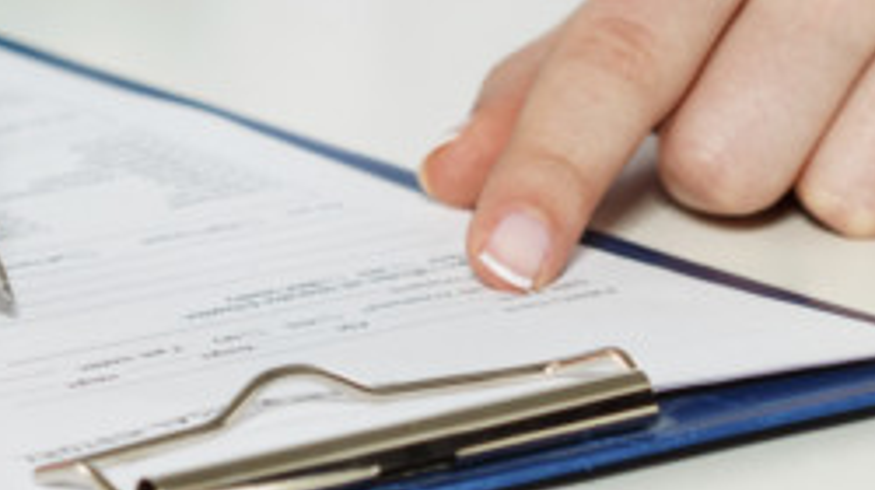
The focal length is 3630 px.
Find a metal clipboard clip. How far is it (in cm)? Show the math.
Pixel: (365, 453)
Endpoints: (43, 481), (652, 390)
Size in the image = sqrt((652 - 43)^2 + (481 - 390)^2) = 616 px
True size ≈ 7.7 cm
Depth = focal length * true size / size in the image = 3630 * 7.7 / 616 = 45.4 cm
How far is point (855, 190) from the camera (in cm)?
54.4
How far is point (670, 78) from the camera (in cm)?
54.9
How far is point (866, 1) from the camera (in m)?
0.557
